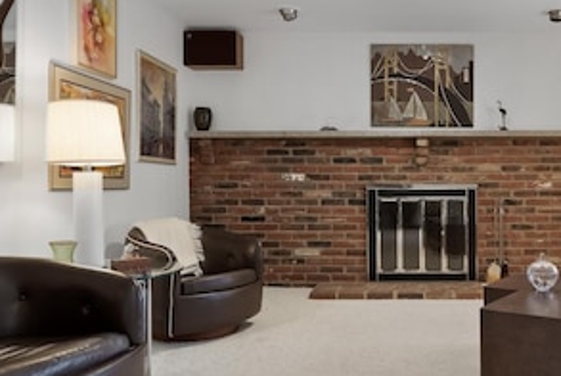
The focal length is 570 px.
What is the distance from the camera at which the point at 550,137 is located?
16.8 ft

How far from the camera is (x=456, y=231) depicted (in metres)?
5.30

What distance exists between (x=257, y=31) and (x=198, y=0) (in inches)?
38.8

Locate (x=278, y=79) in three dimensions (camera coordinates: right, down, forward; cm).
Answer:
(2, -105, 566)

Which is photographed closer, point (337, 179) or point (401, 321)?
point (401, 321)

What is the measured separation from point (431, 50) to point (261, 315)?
115 inches

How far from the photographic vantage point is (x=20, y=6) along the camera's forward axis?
10.8ft

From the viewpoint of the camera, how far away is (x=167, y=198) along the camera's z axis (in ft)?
17.3

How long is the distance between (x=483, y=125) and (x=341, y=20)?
1.67 m

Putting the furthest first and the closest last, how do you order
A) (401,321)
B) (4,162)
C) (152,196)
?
1. (152,196)
2. (401,321)
3. (4,162)

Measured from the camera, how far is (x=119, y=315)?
2517mm

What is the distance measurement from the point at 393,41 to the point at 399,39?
0.06 meters

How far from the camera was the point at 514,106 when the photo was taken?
521cm

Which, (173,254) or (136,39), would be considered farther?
(136,39)

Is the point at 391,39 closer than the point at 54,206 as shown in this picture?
No

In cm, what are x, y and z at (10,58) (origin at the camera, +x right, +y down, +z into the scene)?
(-130, -64, 316)

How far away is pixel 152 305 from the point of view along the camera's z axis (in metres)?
3.72

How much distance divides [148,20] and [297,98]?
1.52 metres

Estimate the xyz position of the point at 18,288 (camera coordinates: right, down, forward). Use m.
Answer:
(-1.07, 0.42, 2.67)

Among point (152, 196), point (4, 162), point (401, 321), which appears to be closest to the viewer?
point (4, 162)

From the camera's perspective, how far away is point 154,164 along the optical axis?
16.5 ft

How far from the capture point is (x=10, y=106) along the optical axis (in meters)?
3.19

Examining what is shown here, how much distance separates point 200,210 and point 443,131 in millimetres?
2469
